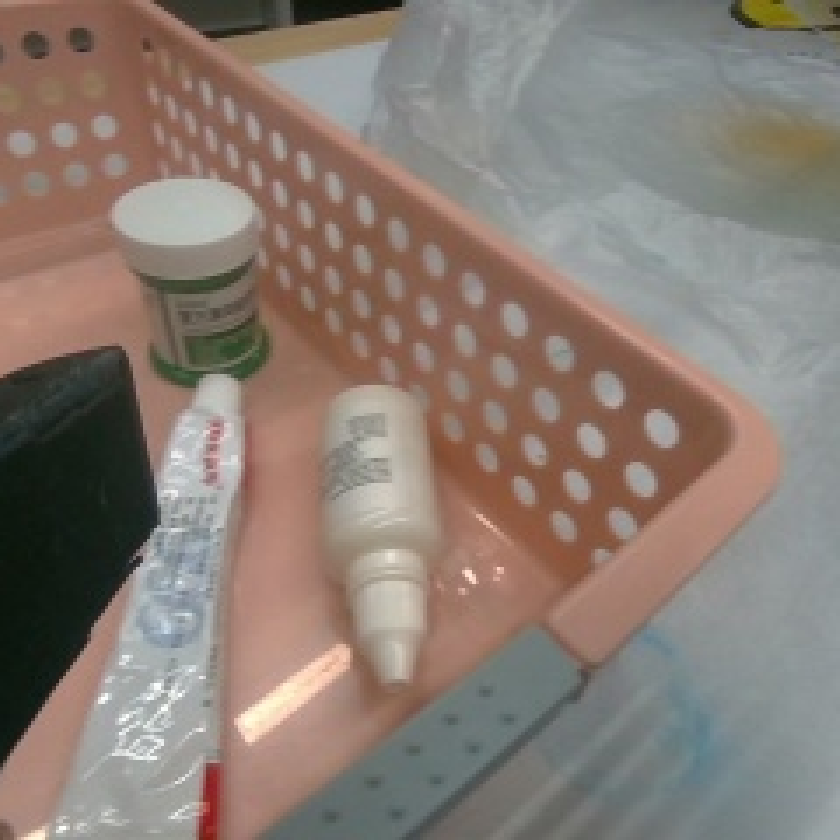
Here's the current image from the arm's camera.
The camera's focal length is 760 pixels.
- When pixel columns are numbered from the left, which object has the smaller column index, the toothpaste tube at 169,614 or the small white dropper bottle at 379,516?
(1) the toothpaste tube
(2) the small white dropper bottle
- 1
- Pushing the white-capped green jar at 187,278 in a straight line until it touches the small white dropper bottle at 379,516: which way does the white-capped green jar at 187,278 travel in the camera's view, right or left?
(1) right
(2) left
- 1
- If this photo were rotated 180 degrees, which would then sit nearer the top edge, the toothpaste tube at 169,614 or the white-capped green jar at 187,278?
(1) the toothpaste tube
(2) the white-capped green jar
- 1
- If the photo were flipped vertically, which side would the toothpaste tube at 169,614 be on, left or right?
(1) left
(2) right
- 1
